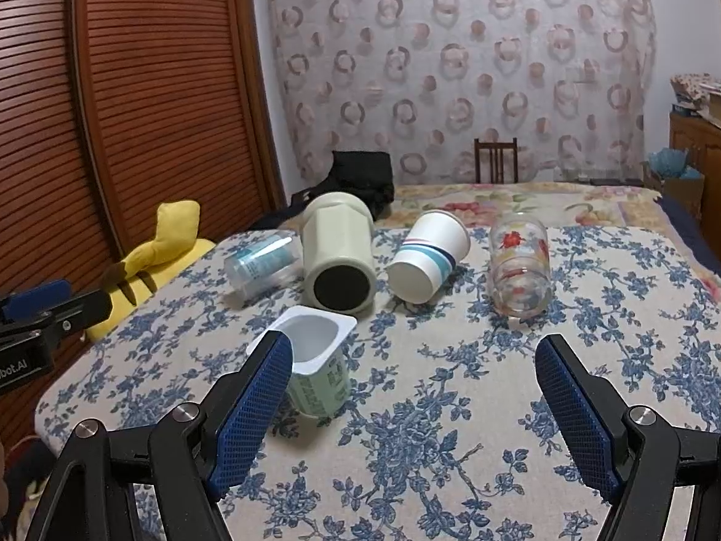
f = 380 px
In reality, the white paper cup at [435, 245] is 56mm wide.
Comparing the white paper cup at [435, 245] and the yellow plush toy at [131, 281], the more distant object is the yellow plush toy.
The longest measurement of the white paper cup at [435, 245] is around 103mm.
